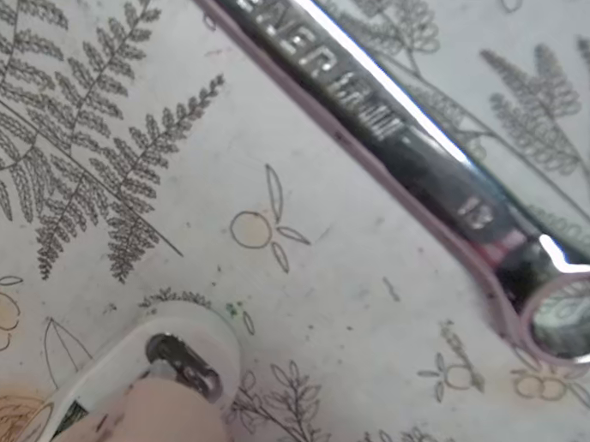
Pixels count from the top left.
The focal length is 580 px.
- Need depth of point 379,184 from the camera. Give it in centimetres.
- ~12.3 centimetres
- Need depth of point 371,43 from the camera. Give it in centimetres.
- ~11.2 centimetres
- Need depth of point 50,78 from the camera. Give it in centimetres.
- ~11.1 centimetres
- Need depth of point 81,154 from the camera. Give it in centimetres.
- ~11.8 centimetres
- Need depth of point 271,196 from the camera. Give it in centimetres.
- ~12.3 centimetres
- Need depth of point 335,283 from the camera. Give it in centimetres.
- ~13.1 centimetres
